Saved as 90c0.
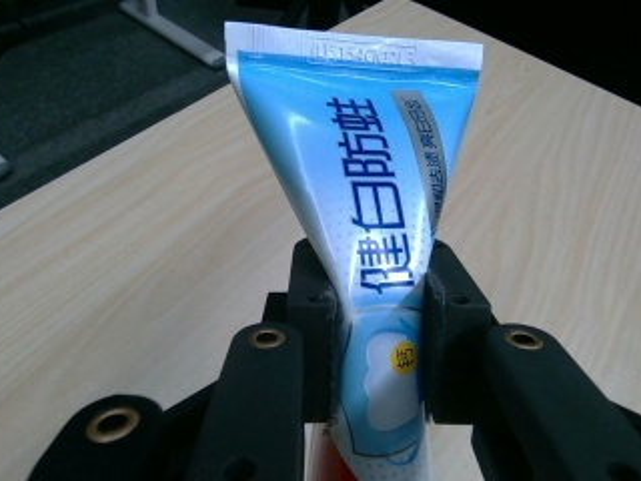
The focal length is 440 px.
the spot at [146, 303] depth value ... 8.8 in
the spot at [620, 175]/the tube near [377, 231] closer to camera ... the tube near [377, 231]
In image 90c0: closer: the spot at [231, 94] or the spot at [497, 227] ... the spot at [497, 227]
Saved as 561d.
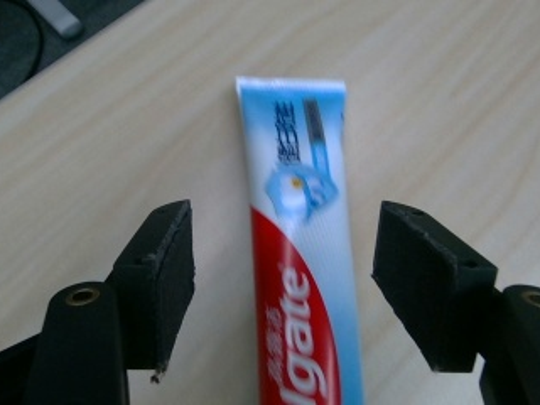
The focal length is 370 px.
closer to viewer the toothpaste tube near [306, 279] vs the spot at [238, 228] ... the toothpaste tube near [306, 279]
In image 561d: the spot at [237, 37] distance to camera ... 8.5 in
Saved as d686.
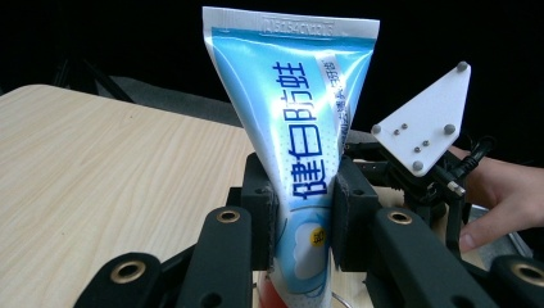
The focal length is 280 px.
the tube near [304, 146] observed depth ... 3.5 in
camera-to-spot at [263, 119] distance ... 3.5 in
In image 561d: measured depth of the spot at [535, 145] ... 7.6 in
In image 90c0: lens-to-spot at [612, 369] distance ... 9.2 in
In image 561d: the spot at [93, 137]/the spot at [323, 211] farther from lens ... the spot at [93, 137]
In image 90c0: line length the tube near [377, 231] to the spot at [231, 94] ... 11.0 in
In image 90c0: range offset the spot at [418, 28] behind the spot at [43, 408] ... 9.5 in
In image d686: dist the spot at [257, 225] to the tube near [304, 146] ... 1.1 in
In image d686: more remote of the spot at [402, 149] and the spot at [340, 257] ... the spot at [402, 149]
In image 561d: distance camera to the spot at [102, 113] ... 7.8 in
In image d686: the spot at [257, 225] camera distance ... 3.1 in
